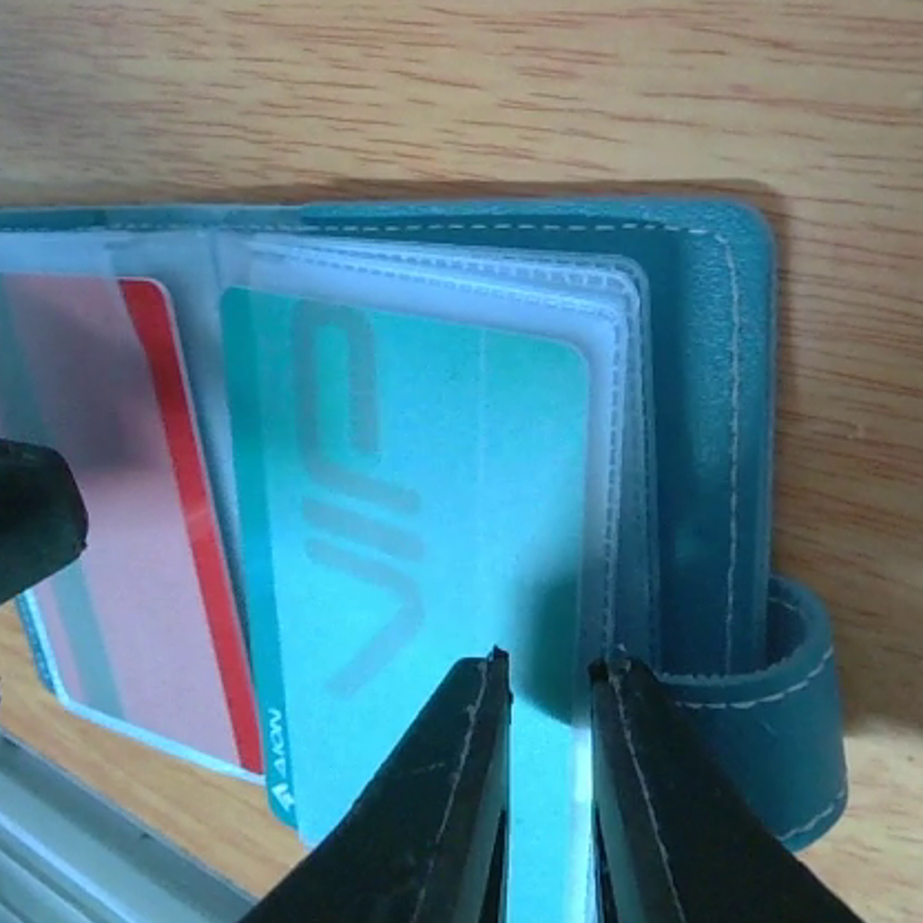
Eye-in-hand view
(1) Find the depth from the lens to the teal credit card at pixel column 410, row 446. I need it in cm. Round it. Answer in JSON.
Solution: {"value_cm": 10}
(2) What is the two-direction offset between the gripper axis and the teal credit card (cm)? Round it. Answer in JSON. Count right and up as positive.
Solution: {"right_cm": -2, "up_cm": 2}
